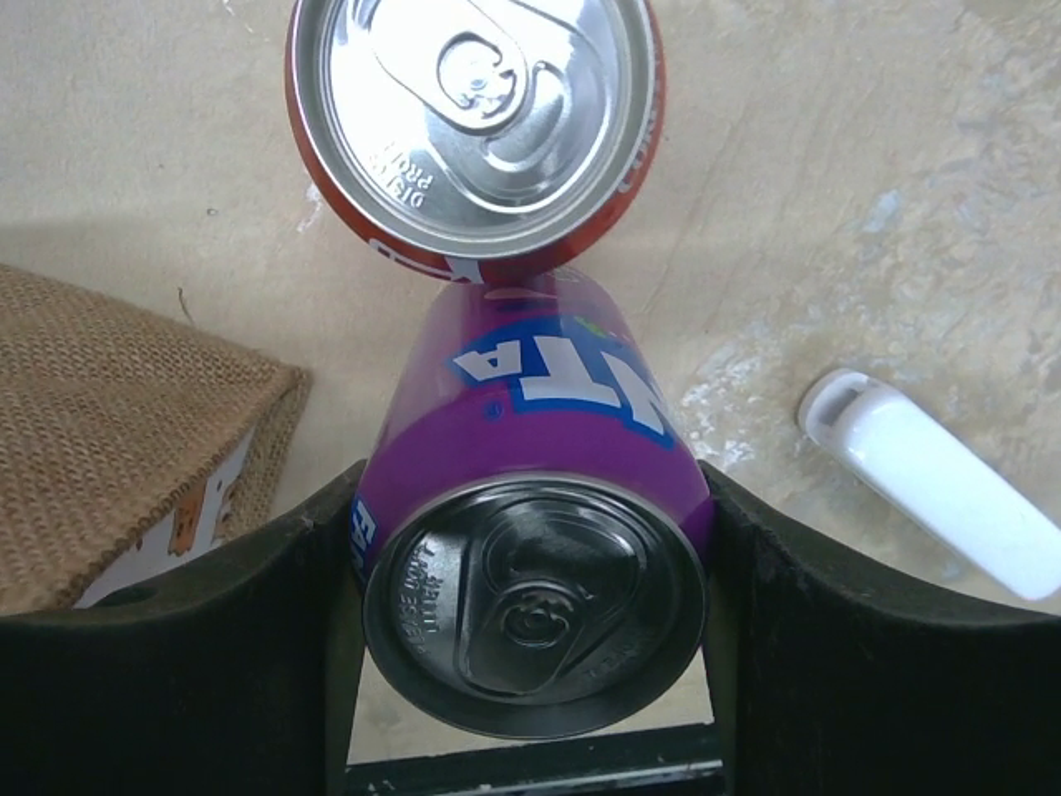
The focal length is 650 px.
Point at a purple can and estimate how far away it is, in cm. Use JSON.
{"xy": [532, 523], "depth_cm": 9.7}
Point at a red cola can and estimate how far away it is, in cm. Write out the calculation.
Location: (476, 133)
Endpoints: (297, 141), (657, 141)
Size in pixels = 657 - 297 = 360 px
Actual size ≈ 5.7 cm
Depth = focal length × actual size / size in pixels = 650 × 5.7 / 360 = 10.3 cm
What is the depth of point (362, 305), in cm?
21.8
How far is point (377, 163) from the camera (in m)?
0.100
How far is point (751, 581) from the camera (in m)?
0.105
